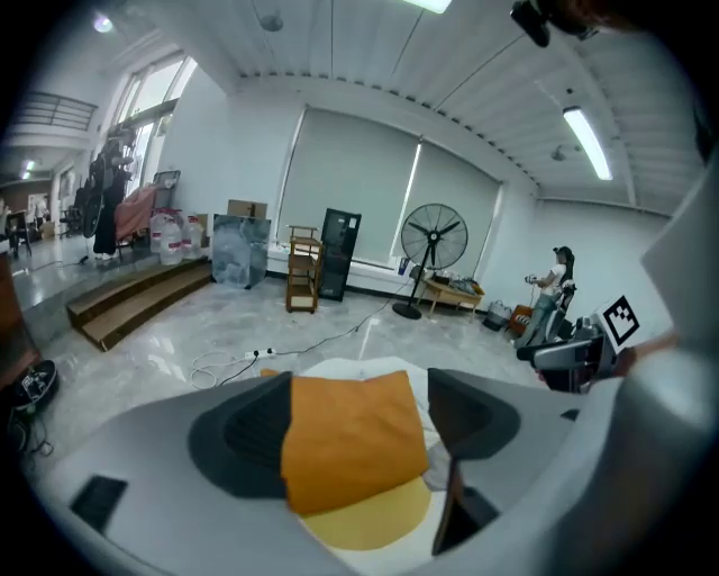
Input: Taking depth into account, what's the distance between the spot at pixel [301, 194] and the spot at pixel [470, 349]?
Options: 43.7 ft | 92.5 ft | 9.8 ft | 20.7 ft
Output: 9.8 ft
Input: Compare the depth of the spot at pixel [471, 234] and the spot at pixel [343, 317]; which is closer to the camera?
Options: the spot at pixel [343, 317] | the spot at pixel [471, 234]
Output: the spot at pixel [343, 317]
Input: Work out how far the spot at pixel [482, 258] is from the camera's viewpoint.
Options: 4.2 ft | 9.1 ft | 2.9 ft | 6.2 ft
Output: 9.1 ft
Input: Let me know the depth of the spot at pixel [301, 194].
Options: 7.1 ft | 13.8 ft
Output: 7.1 ft
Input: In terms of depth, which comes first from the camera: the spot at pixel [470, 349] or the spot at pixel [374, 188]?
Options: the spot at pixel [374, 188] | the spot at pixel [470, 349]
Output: the spot at pixel [470, 349]
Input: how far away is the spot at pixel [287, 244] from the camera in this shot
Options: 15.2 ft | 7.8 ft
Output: 7.8 ft
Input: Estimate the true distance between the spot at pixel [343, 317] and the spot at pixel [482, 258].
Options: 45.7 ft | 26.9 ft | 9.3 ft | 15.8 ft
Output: 9.3 ft
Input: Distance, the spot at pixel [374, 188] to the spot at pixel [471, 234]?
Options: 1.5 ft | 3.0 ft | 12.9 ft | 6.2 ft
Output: 6.2 ft
